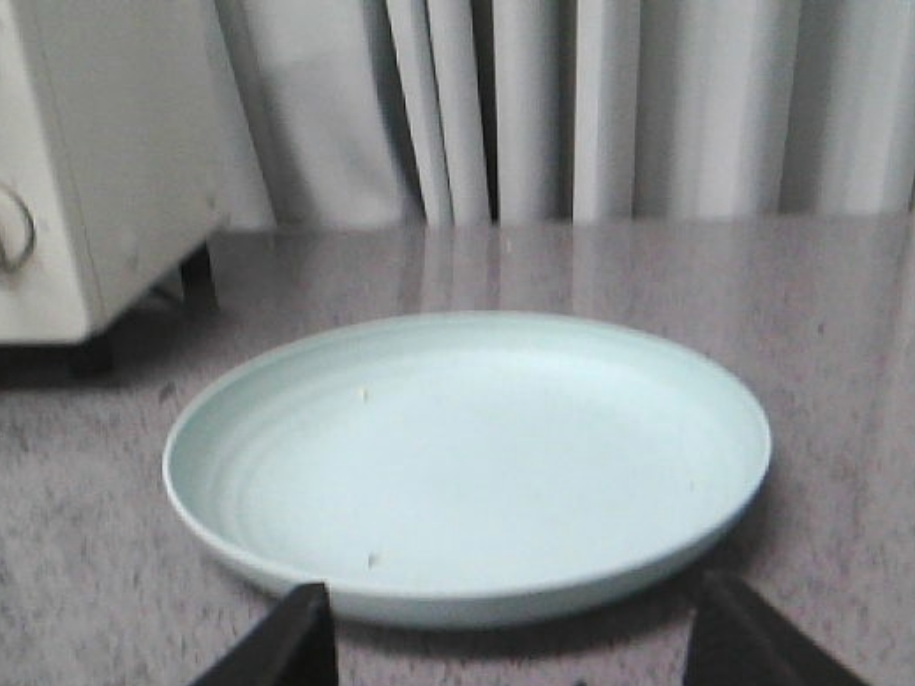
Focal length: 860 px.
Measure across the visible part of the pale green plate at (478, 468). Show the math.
Actual span ~ 18.5 cm
Opposite edges: (164, 469), (764, 469)
Apparent span = 764 - 164 = 600 px
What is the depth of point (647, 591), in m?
0.253
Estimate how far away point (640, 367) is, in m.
0.360
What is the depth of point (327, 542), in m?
0.272
